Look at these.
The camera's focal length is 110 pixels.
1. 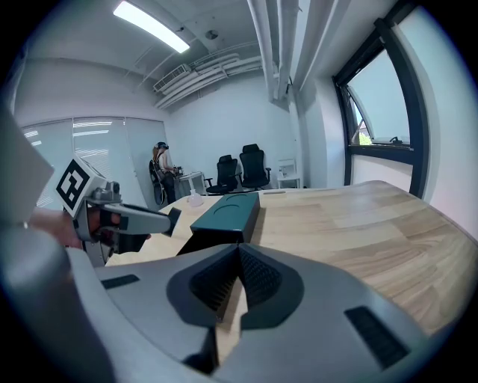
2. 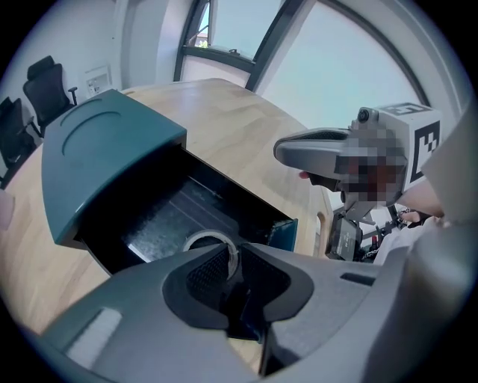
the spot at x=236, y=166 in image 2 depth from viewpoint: 0.21 m
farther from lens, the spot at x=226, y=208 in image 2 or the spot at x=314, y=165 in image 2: the spot at x=226, y=208 in image 2
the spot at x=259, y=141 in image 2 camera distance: 0.28 m
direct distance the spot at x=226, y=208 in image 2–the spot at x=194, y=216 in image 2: 0.04 m
